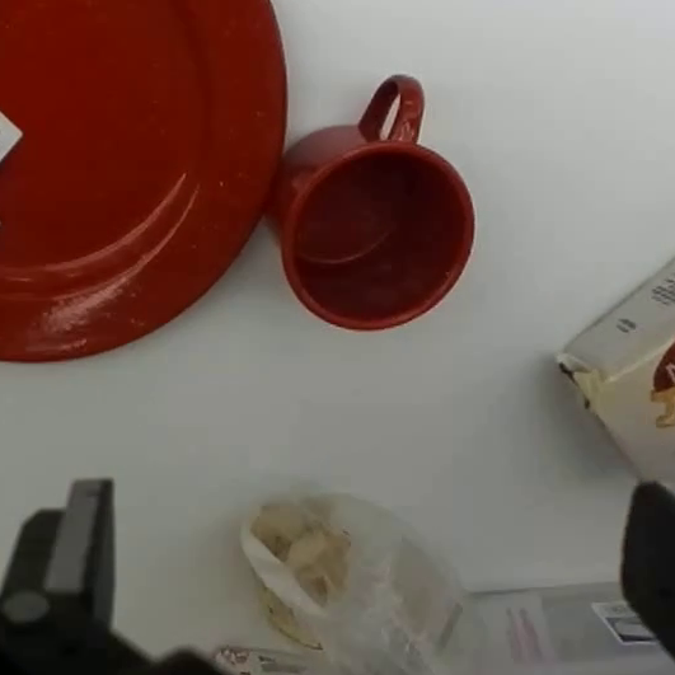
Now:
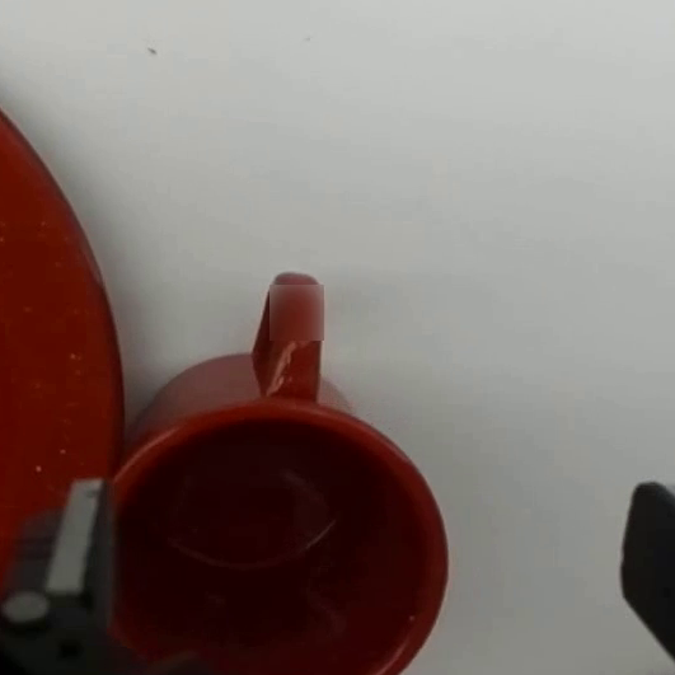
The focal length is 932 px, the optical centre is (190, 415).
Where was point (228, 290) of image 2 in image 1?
[347, 84]
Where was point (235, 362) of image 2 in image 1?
[347, 129]
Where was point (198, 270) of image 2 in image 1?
[332, 68]
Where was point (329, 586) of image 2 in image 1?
[390, 269]
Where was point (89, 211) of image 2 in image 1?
[273, 22]
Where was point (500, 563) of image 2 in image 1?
[473, 277]
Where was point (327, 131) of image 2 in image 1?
out of view
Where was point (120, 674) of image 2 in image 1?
on the gripper
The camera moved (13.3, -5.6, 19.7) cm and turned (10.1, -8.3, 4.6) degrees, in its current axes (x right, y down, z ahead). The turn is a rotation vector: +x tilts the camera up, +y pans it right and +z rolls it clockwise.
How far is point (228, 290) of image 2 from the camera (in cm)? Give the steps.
In image 1: (347, 84)
Lens distortion: small
With the camera's turn undone = (347, 84) rotated by (-10.1, 8.3, -4.6) degrees = (459, 236)
Disparity in x = 459 - 228 = 231 px
Pixels from centre = 459 - 190 = 269 px
Depth = (focal length · move right - pixels from centre · move ahead) / disparity = (932 · 13.3 - 269 · 19.7) / 231 = (12395.6 - 5299.3) / 231 = 7096.3 / 231 = 30.7 cm
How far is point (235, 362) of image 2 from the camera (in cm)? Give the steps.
In image 1: (347, 129)
Lens distortion: small
With the camera's turn undone = (347, 129) rotated by (-10.1, 8.3, -4.6) degrees = (464, 278)
Disparity in x = 464 - 235 = 229 px
Pixels from centre = 464 - 190 = 274 px
Depth = (focal length · move right - pixels from centre · move ahead) / disparity = (932 · 13.3 - 274 · 19.7) / 229 = (12395.6 - 5397.8) / 229 = 6997.8 / 229 = 30.6 cm
